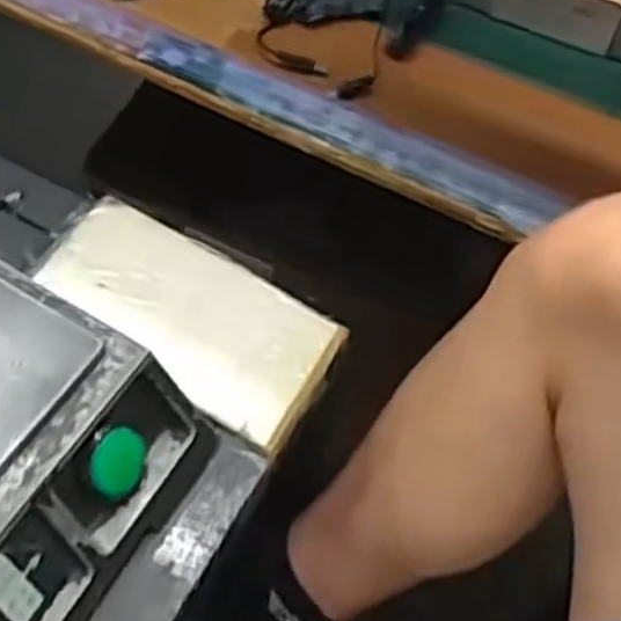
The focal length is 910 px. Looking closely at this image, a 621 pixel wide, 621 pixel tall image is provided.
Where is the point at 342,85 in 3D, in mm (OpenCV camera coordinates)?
(23, -163, 639)

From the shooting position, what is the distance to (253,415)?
57.9cm

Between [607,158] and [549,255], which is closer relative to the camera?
[549,255]

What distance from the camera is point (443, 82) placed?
0.647 metres

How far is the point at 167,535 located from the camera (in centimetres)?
54.2

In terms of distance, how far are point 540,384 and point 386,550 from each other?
16.8 centimetres

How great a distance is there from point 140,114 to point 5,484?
0.508 m

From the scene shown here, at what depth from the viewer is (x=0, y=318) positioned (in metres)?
0.510

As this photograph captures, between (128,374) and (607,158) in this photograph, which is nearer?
(128,374)

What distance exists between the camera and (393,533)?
60.5 cm

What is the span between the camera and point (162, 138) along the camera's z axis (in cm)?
88.7

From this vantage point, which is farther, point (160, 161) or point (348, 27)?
point (160, 161)

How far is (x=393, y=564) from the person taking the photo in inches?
24.35

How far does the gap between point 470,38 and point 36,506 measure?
0.481 metres

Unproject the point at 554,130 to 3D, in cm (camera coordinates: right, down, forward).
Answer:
(17.2, -12.7, 63.1)

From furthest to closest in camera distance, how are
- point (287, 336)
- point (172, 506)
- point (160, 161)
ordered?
point (160, 161), point (287, 336), point (172, 506)

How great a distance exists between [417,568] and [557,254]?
230mm

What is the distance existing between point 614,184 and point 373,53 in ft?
0.635

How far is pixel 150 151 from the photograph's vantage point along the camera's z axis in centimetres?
89.2

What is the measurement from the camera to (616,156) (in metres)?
0.622

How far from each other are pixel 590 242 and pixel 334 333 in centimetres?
19.1

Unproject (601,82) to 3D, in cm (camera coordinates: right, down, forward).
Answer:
(22.5, -17.6, 68.6)

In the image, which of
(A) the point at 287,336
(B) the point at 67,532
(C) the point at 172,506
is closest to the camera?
(B) the point at 67,532
